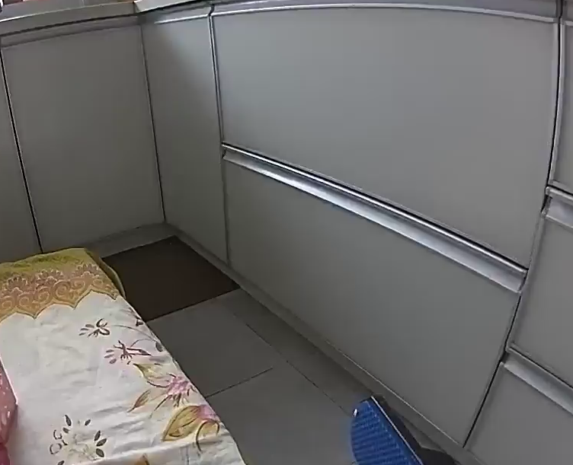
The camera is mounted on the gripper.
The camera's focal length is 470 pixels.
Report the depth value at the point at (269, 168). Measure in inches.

~36.8 in

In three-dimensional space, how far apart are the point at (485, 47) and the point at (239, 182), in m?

~0.652 m

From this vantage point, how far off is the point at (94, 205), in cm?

~128.3 cm

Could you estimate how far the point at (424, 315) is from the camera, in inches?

~27.5 in

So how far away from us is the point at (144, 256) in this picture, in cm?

~140.7 cm

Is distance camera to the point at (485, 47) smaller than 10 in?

No

